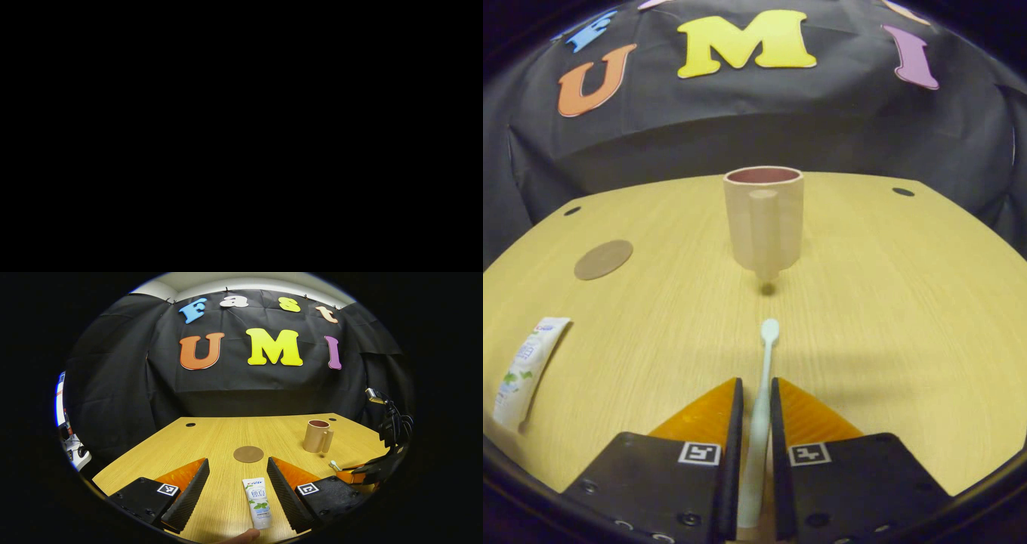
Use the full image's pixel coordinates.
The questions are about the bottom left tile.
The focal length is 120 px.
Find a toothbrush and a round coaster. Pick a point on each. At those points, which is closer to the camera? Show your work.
Toothbrush: at (334, 465), depth ≈ 21.6 cm
Round coaster: at (248, 454), depth ≈ 33.2 cm
Depths: 21.6 < 33.2
Answer: toothbrush
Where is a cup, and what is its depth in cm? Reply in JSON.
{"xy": [317, 435], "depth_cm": 28.8}
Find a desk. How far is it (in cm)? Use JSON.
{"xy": [222, 434], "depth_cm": 47.2}
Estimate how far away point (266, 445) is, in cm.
38.2
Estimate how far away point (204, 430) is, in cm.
51.2
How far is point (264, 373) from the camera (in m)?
0.641
